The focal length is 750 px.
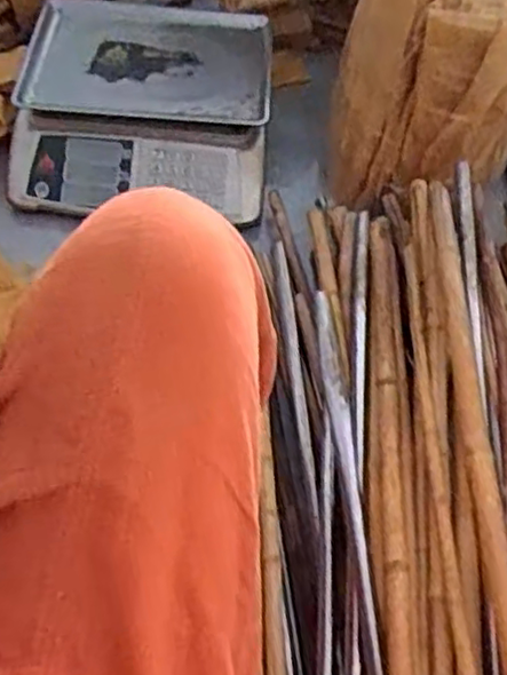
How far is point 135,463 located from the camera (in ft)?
1.20

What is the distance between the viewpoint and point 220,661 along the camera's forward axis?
15.75 inches

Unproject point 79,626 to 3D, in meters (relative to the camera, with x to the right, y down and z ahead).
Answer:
(-0.082, 0.136, 0.364)

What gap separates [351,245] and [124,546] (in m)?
0.62

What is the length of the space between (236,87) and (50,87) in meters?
0.26

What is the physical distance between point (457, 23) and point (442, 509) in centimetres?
52.1

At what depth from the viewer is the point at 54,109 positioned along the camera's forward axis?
3.312ft

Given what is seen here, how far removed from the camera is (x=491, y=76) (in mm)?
836

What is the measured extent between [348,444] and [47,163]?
1.916 ft

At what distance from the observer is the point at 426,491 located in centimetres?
70.3

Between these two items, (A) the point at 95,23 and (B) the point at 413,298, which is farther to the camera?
(A) the point at 95,23

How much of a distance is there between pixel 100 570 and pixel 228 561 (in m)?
0.07

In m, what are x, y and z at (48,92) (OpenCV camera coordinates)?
(-0.284, -0.341, 1.036)

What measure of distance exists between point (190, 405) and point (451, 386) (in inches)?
16.50

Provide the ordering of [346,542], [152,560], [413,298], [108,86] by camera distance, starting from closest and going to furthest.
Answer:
[152,560], [346,542], [413,298], [108,86]

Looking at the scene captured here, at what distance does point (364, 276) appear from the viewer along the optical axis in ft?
2.85

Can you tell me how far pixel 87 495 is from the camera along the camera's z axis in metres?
0.37

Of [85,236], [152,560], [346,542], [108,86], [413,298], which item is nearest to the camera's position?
[152,560]

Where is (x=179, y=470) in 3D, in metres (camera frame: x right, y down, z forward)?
(-0.036, 0.065, 0.373)

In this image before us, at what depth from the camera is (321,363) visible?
797mm

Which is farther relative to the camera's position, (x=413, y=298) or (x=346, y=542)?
(x=413, y=298)

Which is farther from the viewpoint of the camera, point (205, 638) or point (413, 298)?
point (413, 298)

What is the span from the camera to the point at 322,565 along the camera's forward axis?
0.74 metres
